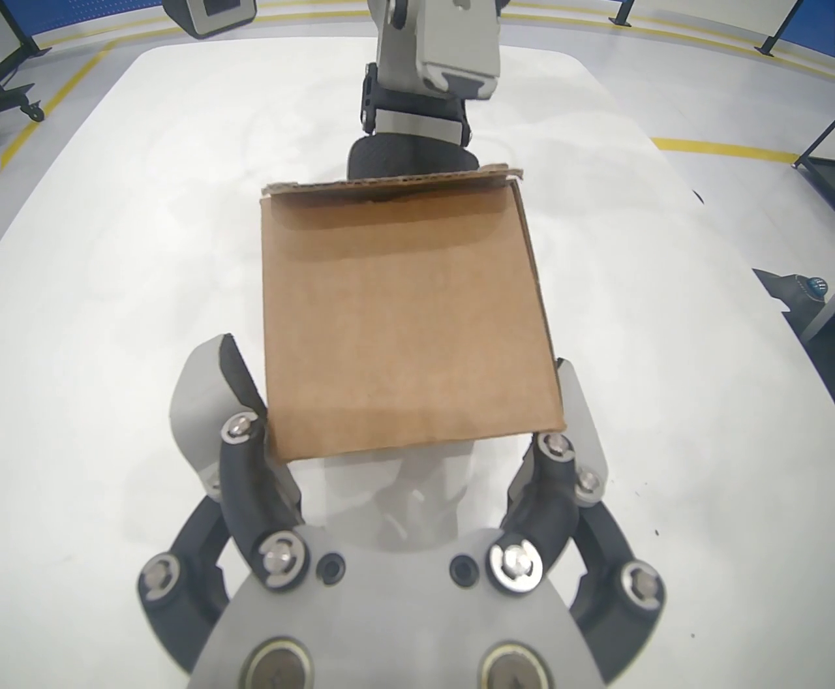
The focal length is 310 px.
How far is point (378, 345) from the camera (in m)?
0.089
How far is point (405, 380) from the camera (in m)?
0.087
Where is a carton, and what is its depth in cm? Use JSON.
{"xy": [405, 327], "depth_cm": 9.1}
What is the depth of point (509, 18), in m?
2.042
